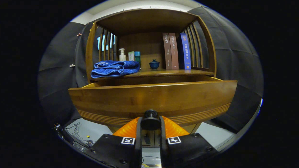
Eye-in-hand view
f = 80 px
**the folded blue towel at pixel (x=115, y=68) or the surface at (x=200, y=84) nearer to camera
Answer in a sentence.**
Of the folded blue towel at pixel (x=115, y=68) and the surface at (x=200, y=84), the shallower in depth is the surface at (x=200, y=84).

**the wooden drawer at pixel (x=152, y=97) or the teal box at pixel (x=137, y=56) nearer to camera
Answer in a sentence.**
Of the wooden drawer at pixel (x=152, y=97) and the teal box at pixel (x=137, y=56), the shallower in depth is the wooden drawer.

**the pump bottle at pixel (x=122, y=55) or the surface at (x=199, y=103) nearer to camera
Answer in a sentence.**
Of the pump bottle at pixel (x=122, y=55) and the surface at (x=199, y=103), the shallower in depth is the surface at (x=199, y=103).

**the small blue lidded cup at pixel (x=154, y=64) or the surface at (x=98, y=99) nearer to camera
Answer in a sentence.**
Of the small blue lidded cup at pixel (x=154, y=64) and the surface at (x=98, y=99), the shallower in depth is the surface at (x=98, y=99).

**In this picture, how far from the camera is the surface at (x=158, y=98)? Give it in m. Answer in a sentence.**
The surface at (x=158, y=98) sits 0.150 metres from the camera.

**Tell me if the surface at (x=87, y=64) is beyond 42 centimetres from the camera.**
No.

